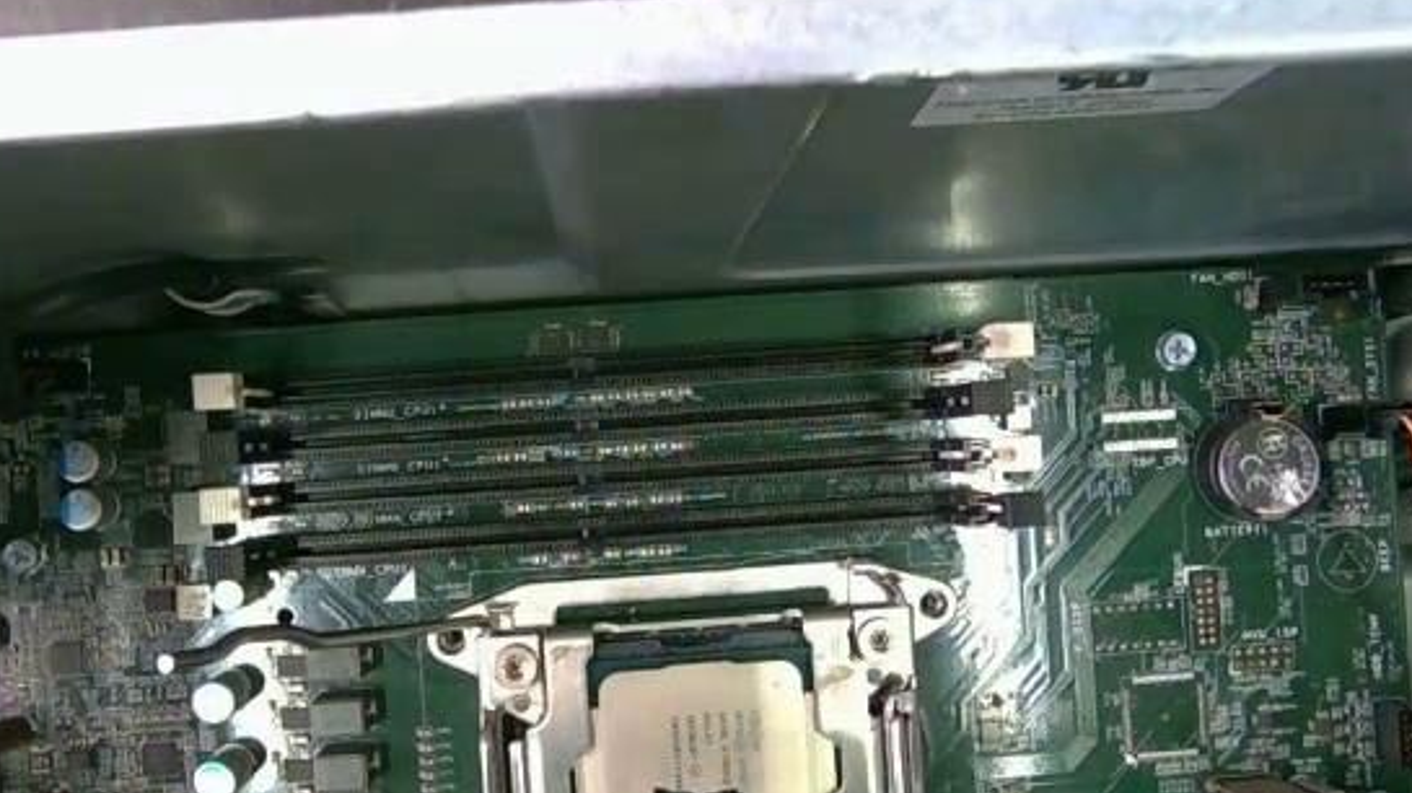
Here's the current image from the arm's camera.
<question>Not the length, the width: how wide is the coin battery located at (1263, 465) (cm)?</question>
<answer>2.5 cm</answer>
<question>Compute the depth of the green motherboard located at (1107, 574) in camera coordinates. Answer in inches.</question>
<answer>8.0 in</answer>
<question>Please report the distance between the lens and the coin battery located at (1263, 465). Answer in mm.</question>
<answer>197 mm</answer>
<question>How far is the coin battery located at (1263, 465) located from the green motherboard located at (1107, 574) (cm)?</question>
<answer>3.6 cm</answer>
